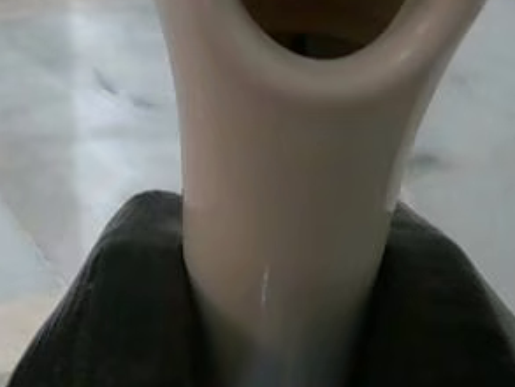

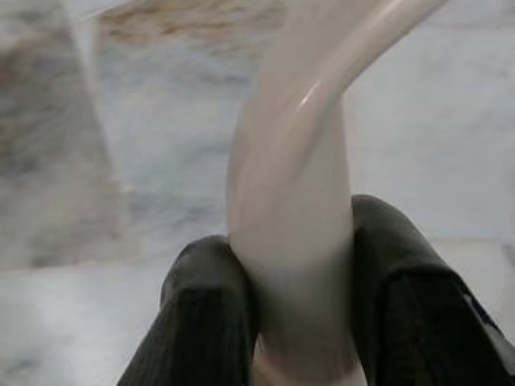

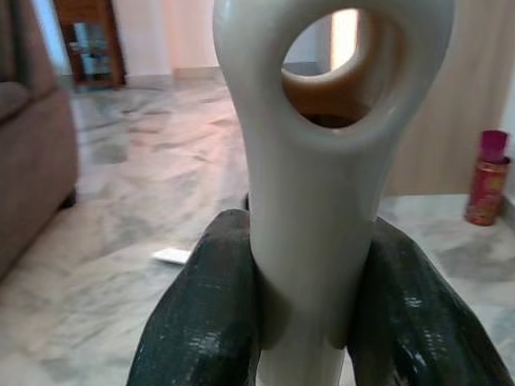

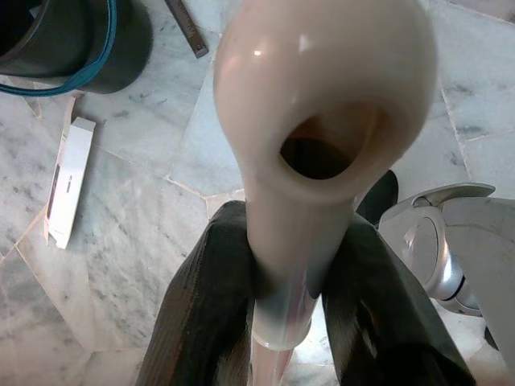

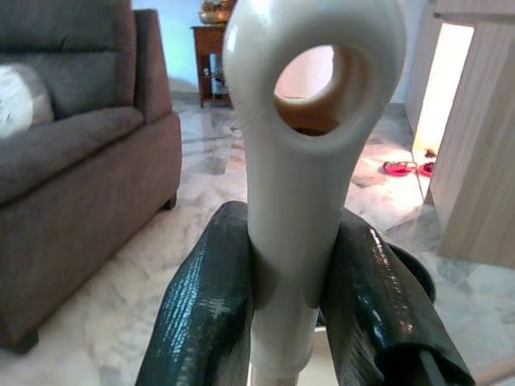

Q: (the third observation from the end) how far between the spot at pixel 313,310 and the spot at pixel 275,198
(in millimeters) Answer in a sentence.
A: The real-world distance between the spot at pixel 313,310 and the spot at pixel 275,198 is approximately 23mm.
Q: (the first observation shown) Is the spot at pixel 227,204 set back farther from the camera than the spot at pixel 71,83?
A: no
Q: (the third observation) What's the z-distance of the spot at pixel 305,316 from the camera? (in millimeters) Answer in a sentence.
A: From the lens, the spot at pixel 305,316 is about 75mm away.
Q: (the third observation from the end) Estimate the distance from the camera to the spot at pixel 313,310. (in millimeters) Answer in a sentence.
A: The spot at pixel 313,310 lies at roughly 74mm from the camera.
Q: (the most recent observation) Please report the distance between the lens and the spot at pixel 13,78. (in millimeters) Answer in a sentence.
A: From the lens, the spot at pixel 13,78 is about 1007mm away.
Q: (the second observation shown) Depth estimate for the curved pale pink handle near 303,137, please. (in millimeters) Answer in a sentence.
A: Looking through the camera, the curved pale pink handle near 303,137 is about 71mm away.
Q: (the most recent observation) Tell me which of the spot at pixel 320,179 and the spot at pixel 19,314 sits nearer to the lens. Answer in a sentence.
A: When the spot at pixel 320,179 and the spot at pixel 19,314 are compared by distance to the camera, the closer is the spot at pixel 320,179.
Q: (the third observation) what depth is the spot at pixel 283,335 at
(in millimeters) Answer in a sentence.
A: The photo places the spot at pixel 283,335 at a depth of 79mm.
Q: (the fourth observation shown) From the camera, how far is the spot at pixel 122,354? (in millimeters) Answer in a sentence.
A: The spot at pixel 122,354 sits 831mm from the camera.
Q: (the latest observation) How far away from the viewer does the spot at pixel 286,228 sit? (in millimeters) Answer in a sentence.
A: The spot at pixel 286,228 lies at roughly 66mm from the camera.
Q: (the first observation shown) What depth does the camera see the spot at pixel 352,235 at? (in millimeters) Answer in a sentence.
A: The camera sees the spot at pixel 352,235 at a depth of 68mm.
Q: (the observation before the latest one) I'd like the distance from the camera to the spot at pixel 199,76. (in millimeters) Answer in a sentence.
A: The camera is separated from the spot at pixel 199,76 by 714mm.
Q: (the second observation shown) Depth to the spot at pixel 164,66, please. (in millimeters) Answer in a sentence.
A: The depth of the spot at pixel 164,66 is 872mm.
